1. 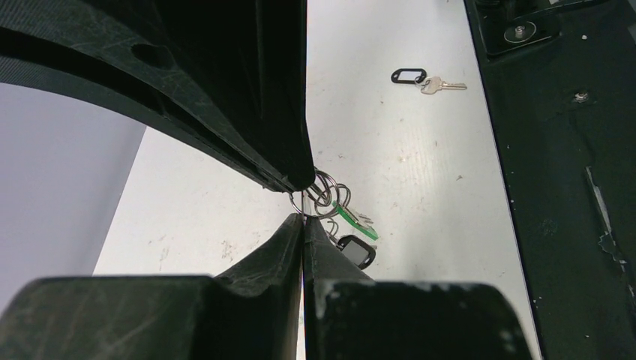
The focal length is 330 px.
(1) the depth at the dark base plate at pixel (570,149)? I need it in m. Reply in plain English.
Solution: 0.287 meters from the camera.
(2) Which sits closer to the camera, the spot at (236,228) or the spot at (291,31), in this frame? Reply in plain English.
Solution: That's the spot at (291,31).
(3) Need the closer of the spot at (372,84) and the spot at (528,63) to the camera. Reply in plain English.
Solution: The spot at (528,63) is nearer the lens.
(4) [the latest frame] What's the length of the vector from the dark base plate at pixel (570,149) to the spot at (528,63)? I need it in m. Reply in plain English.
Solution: They're about 0.113 meters apart.
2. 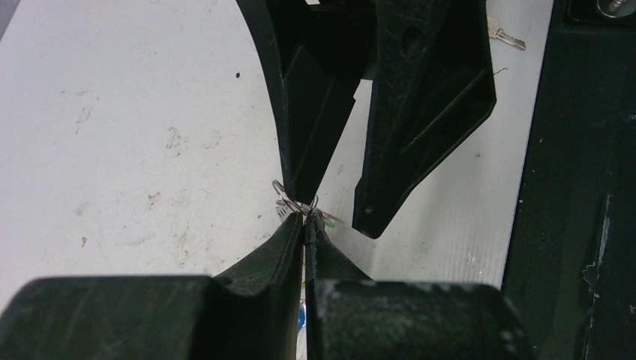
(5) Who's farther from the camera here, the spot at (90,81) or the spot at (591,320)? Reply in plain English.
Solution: Looks like the spot at (90,81).
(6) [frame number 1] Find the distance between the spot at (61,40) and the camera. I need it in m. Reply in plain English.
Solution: Estimated at 0.070 meters.
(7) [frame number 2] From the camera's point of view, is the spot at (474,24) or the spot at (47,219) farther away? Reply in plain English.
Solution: I think the spot at (47,219).
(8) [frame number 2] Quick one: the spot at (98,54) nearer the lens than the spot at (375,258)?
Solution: no
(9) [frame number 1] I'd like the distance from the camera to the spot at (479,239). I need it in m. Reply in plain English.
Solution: I'd say 0.297 meters.
